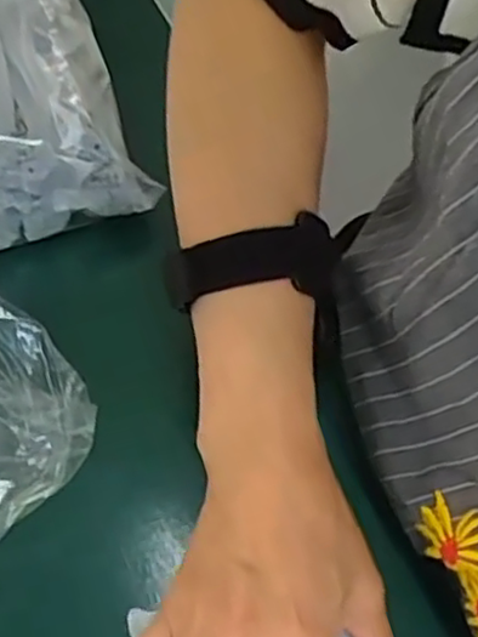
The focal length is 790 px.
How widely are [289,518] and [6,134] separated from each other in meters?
0.243

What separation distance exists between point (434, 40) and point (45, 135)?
8.13 inches

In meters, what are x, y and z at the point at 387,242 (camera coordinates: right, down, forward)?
(0.062, -0.031, 0.340)

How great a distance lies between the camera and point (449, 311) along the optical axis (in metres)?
0.266

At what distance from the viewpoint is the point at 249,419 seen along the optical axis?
31.0 cm

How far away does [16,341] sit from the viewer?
1.080 ft

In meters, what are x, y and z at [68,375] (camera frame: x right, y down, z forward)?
(-0.074, 0.025, 0.335)

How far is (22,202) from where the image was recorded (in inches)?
16.46

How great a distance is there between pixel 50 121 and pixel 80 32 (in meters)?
0.090

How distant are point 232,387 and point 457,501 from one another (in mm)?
98

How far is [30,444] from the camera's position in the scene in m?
0.336

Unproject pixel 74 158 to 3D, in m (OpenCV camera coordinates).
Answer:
(-0.085, -0.081, 0.406)

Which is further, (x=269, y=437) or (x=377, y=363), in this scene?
(x=377, y=363)

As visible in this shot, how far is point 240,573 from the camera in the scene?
29.6cm

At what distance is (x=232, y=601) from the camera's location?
11.53 inches

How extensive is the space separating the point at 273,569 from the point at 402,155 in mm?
277

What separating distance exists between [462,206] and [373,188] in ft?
0.807

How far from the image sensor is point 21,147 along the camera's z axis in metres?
0.401

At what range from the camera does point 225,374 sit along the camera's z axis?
316mm
